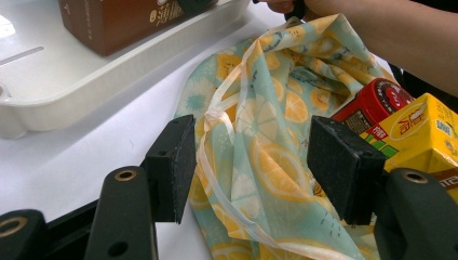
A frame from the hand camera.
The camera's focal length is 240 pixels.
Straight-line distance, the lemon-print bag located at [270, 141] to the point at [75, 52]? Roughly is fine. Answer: approximately 0.18 metres
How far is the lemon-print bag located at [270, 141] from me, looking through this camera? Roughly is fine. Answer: approximately 0.14 metres
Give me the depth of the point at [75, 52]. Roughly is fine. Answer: approximately 0.20 metres
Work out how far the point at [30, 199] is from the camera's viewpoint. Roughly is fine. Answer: approximately 0.14 metres
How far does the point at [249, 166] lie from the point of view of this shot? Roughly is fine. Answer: approximately 0.13 metres
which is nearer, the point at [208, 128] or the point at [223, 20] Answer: the point at [208, 128]
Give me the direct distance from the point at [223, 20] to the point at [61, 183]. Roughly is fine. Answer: approximately 0.23 metres
